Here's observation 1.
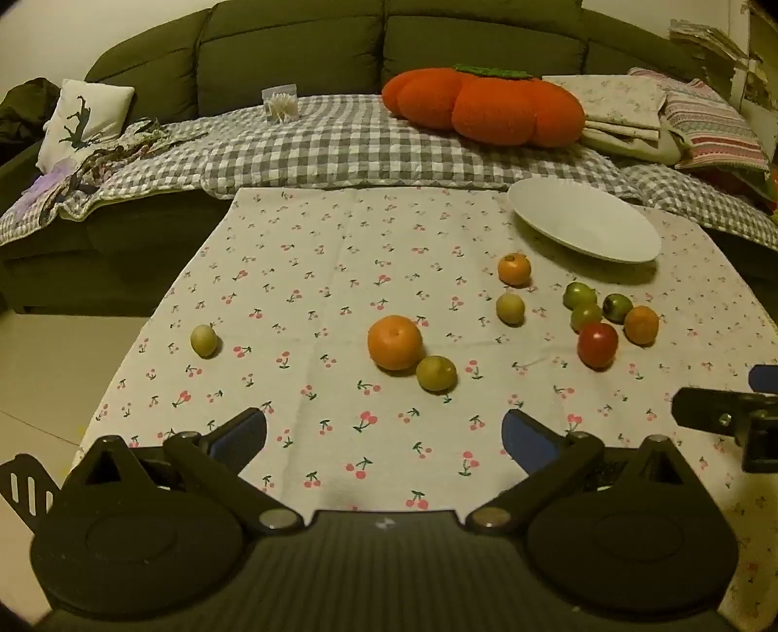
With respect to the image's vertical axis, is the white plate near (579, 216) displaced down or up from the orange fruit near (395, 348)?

up

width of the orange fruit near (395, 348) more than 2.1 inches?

no

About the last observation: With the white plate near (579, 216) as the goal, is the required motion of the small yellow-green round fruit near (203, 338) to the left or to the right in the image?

right

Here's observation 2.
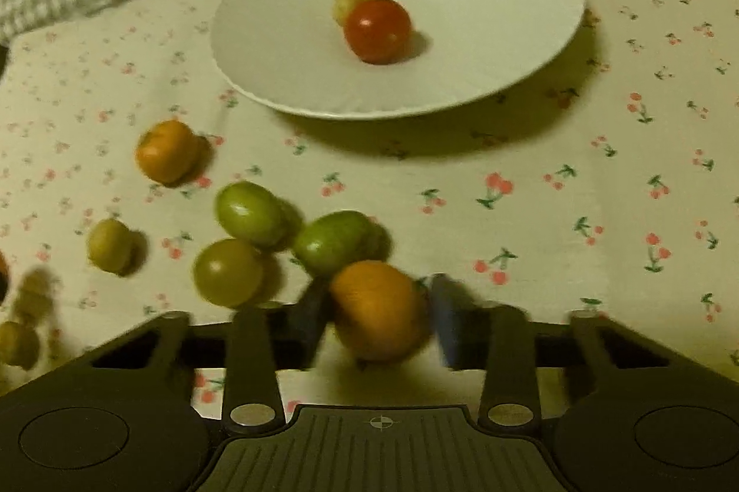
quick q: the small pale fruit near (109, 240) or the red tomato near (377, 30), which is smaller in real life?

the small pale fruit

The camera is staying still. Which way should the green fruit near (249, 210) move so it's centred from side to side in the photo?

right

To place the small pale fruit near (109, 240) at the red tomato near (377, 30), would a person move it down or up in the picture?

up

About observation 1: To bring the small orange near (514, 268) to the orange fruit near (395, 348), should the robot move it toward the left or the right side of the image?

left

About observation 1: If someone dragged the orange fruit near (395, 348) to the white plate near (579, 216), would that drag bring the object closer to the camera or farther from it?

farther

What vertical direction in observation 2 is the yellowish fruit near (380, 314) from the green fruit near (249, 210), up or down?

down

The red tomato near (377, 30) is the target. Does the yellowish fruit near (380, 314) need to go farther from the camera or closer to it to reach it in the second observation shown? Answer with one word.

farther

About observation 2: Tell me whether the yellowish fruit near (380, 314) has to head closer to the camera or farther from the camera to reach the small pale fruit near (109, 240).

farther

